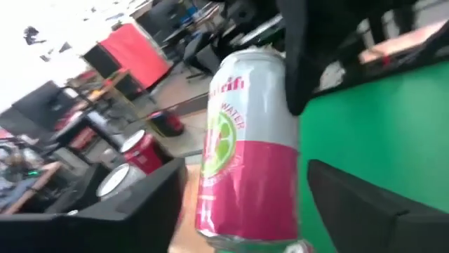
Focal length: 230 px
What is the distance that the fingertips are from the white can at (248, 169)? Measure in cm. Roughly is fine. Don't use digits.
two centimetres
